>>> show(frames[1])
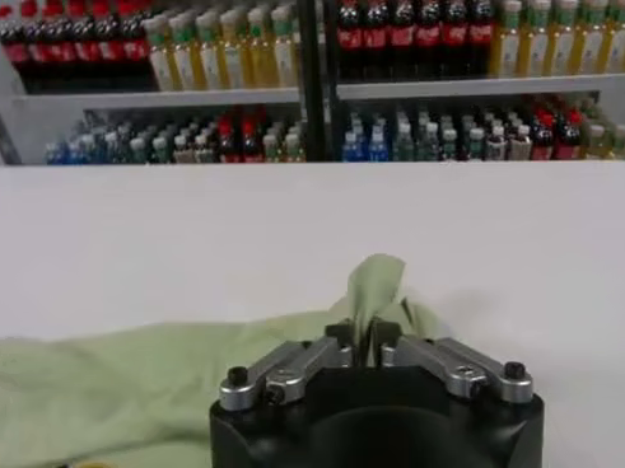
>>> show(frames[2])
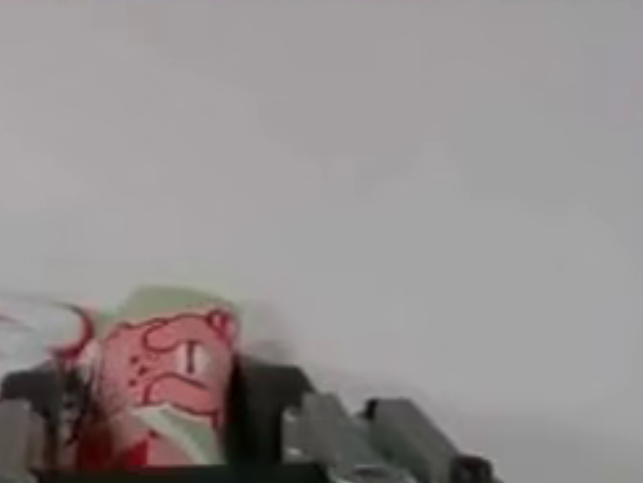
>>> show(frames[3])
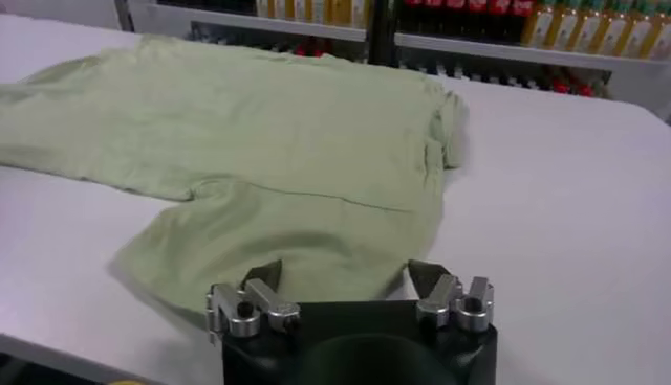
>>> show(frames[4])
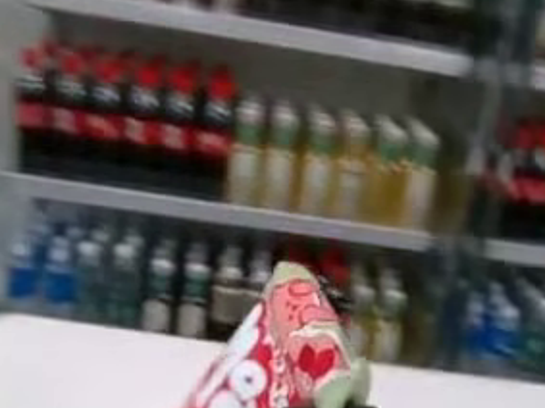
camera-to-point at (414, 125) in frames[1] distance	1.35 m
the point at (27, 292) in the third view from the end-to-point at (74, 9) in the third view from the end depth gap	0.15 m
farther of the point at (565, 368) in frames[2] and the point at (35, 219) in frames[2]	The point at (35, 219) in frames[2]
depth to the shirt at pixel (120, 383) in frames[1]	0.30 m
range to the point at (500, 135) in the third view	0.42 m
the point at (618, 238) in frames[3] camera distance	0.30 m
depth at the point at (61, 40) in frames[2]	0.38 m
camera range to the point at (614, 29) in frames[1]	1.05 m
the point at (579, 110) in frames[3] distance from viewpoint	0.49 m
